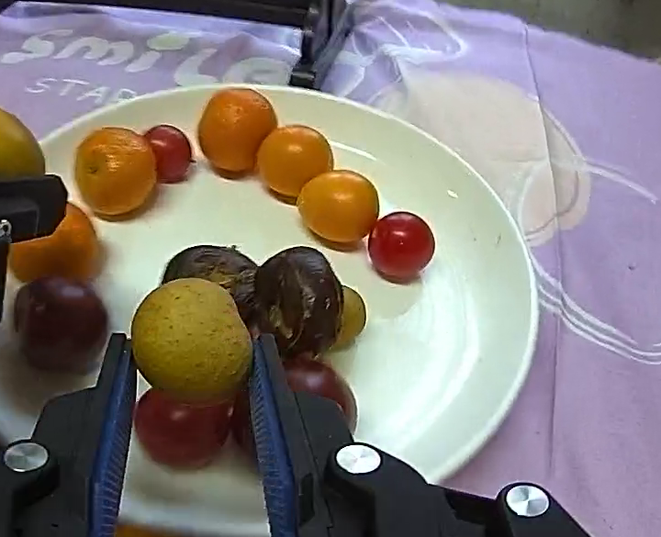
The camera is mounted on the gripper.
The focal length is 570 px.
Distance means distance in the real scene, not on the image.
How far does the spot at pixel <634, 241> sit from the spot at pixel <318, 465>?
roughly 283 millimeters

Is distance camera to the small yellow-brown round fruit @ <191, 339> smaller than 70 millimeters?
no

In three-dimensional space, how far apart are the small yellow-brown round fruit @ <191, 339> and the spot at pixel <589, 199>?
roughly 284 millimeters

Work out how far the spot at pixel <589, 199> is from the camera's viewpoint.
roughly 316 millimeters

